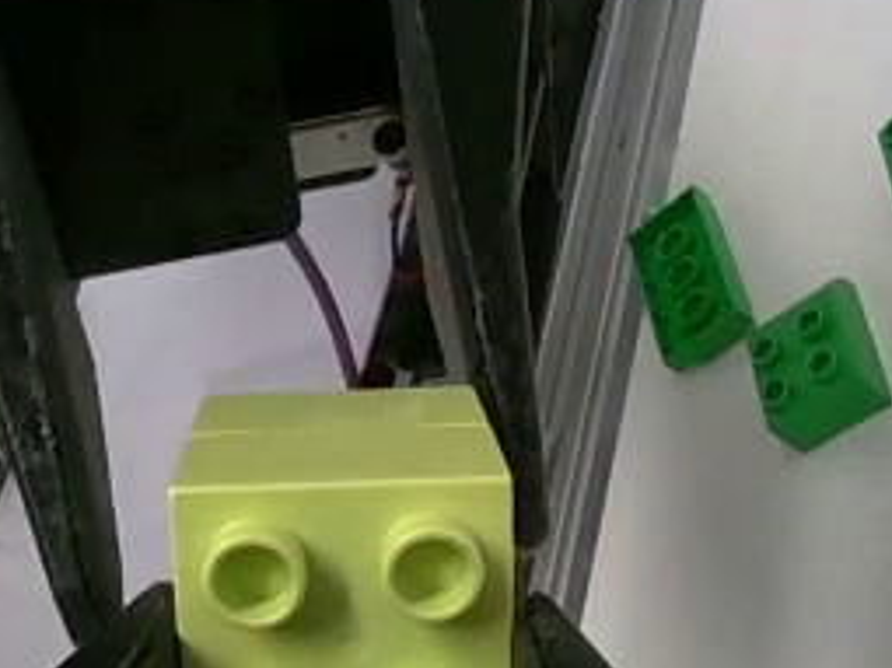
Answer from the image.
**Suppose a detector swapped the horizontal pixel positions of the square green lego at column 816, row 365 and the pale yellow-green lego at column 334, row 519, with x growing rightward. Would the x-value it gives the pale yellow-green lego at column 334, row 519 be too small or too large?**
too large

**Of the two ends of the x-interval covering the pale yellow-green lego at column 334, row 519 and the square green lego at column 816, row 365, which, left or right, is set by the square green lego at column 816, row 365?**
right

